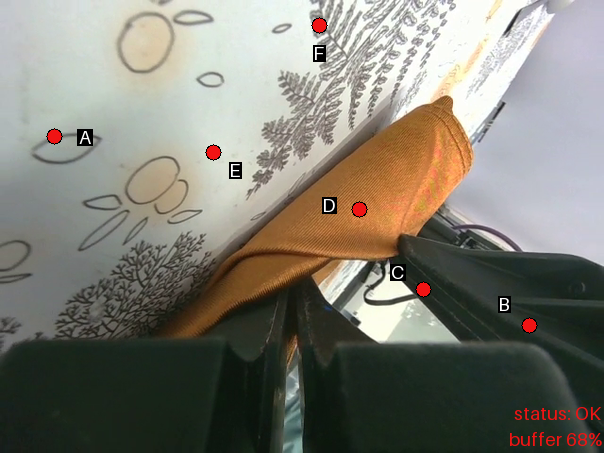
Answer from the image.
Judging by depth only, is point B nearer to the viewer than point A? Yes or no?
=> No.
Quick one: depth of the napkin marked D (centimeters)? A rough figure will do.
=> 12 centimetres.
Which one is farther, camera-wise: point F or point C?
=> Point C.
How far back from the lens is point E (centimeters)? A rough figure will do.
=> 8 centimetres.
